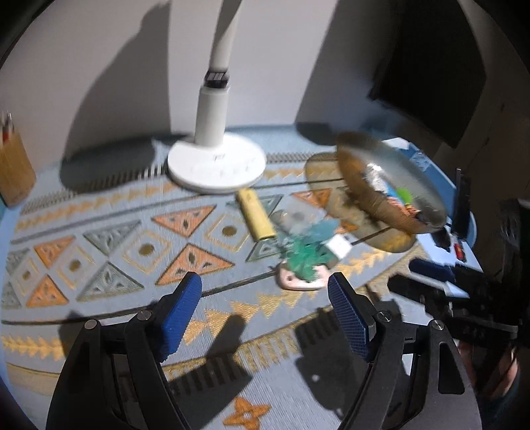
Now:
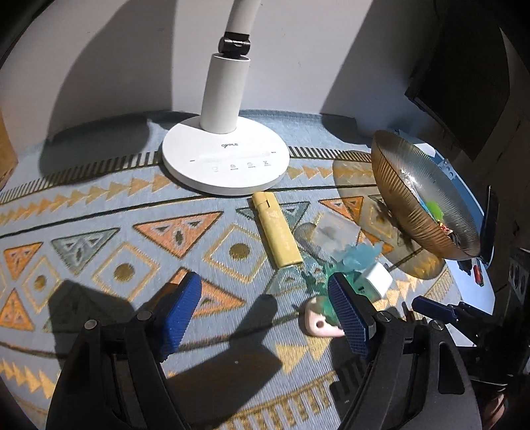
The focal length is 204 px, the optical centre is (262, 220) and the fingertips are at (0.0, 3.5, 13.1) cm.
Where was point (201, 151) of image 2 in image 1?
[197, 162]
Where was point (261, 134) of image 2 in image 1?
[242, 146]
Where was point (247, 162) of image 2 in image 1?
[232, 168]
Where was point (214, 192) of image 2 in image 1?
[209, 191]
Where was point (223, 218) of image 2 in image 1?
[217, 209]
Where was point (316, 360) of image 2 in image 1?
[290, 307]
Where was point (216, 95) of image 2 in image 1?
[205, 118]
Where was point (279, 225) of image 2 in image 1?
[257, 211]
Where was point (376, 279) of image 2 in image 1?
[335, 246]
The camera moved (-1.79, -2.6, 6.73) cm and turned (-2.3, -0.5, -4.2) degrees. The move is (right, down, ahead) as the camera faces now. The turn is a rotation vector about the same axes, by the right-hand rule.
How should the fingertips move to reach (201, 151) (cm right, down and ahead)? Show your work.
Match in image 1: (197, 162)
Lens distortion: small
With the camera's turn undone = (197, 162) rotated by (2.3, 0.5, 4.2) degrees = (203, 149)
Disparity in x = 203 - 201 = 2 px, too small to triangulate
Estimated depth ≈ 20.8 cm
Right of the camera ≈ -6.7 cm
Down from the camera ≈ -7.6 cm
From the fingertips = (right, down, depth) - fingertips = (-6.7, -7.6, 20.8) - (0.0, 3.5, 13.1) = (-6.7, -11.1, 7.7) cm
Between the fingers? no
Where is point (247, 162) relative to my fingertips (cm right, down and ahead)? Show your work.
Match in image 1: (232, 168)
Lens distortion: small
With the camera's turn undone = (232, 168) rotated by (2.3, 0.5, 4.2) degrees = (238, 157)
Disparity in x = 238 - 247 = -9 px, too small to triangulate
Estimated depth ≈ 21.5 cm
Right of the camera ≈ -1.6 cm
Down from the camera ≈ -6.4 cm
From the fingertips = (right, down, depth) - fingertips = (-1.6, -6.4, 21.5) - (0.0, 3.5, 13.1) = (-1.6, -9.9, 8.4) cm
Between the fingers? no
